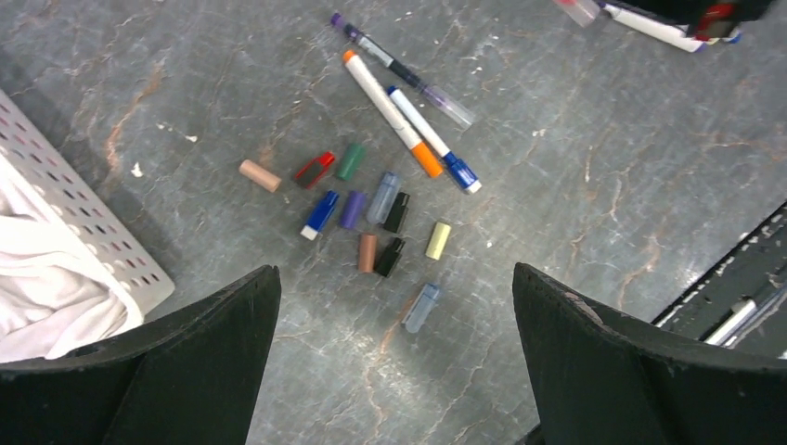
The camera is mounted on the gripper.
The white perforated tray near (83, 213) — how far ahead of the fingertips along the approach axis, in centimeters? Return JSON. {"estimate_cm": 9.1}
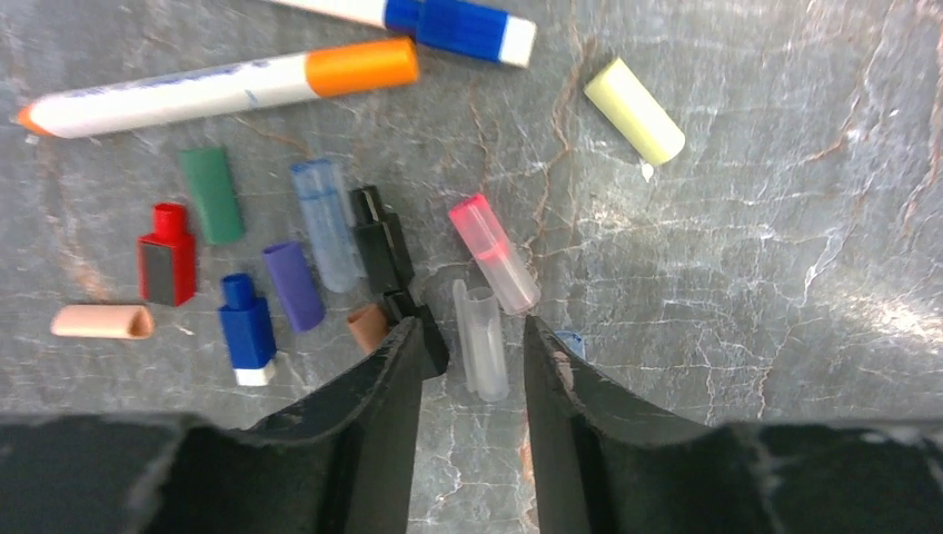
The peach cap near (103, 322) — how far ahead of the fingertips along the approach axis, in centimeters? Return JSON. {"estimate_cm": 1.5}
